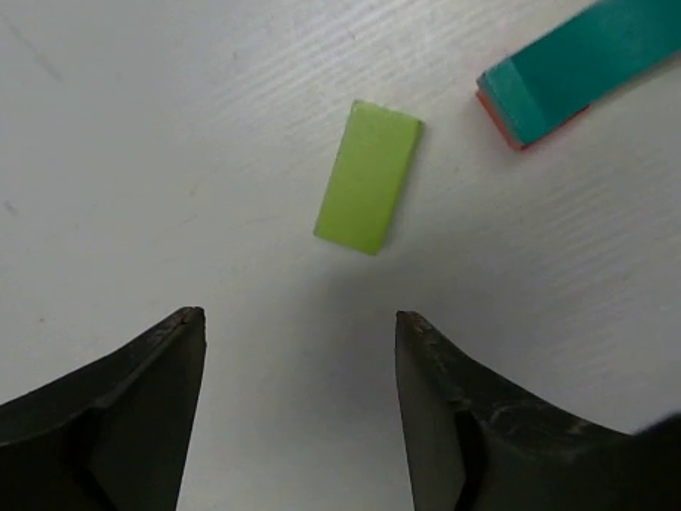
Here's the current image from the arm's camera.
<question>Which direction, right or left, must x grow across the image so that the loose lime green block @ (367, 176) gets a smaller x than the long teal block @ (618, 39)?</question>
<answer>Right.</answer>
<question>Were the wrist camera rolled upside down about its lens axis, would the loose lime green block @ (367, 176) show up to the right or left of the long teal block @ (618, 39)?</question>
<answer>Right.</answer>
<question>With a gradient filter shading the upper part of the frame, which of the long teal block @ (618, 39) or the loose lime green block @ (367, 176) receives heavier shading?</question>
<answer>The long teal block.</answer>
